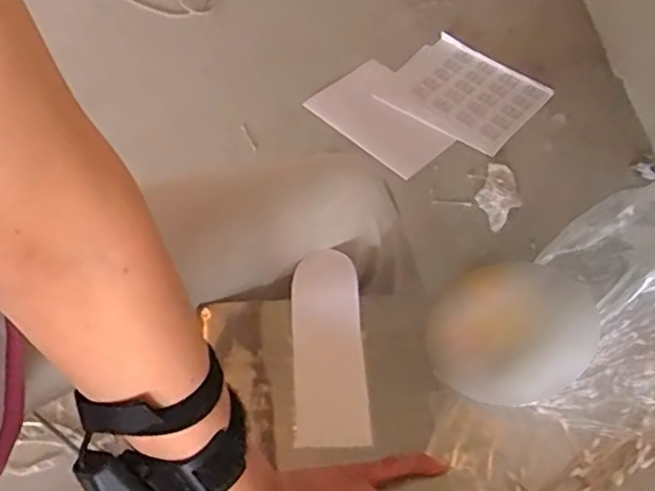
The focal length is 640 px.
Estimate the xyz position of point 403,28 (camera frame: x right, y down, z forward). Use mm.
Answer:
(190, -539, 1577)

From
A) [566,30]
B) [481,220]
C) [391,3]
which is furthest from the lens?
[391,3]

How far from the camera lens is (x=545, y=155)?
131.5 cm

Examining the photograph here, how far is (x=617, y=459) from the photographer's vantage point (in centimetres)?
45.7

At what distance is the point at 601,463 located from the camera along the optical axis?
46.1cm

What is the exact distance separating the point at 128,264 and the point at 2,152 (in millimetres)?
78

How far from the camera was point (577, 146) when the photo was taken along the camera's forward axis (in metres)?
1.312

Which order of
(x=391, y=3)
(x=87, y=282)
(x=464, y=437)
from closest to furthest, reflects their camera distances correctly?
(x=87, y=282) → (x=464, y=437) → (x=391, y=3)

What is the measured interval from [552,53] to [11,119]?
1.448 m

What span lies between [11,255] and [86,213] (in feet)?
0.122

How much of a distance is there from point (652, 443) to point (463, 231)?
2.431 ft

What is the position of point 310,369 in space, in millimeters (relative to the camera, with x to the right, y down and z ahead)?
(-14, 103, 528)

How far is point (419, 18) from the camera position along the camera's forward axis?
1.576 meters

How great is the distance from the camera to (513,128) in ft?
4.187

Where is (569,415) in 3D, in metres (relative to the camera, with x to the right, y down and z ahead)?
(0.179, 0.126, 0.472)

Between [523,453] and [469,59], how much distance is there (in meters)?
1.122

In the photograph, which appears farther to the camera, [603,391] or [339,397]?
[339,397]

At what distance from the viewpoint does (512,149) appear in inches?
51.95

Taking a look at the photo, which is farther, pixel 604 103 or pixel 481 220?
pixel 604 103

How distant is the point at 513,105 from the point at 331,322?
943 millimetres

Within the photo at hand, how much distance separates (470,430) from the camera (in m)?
0.502

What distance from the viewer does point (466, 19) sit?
153.5cm
